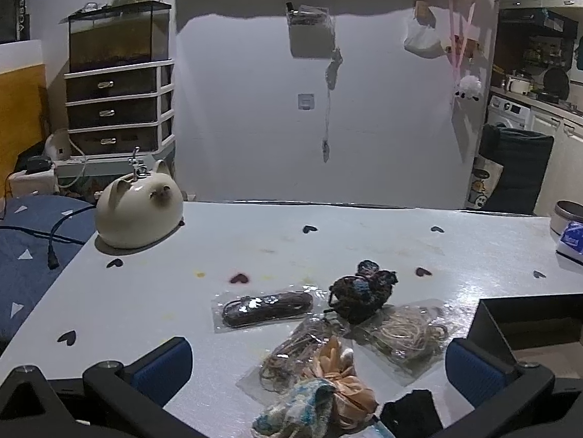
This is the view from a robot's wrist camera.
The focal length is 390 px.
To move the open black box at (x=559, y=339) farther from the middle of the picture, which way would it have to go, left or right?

Right.

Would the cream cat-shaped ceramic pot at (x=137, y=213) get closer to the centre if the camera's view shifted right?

No.

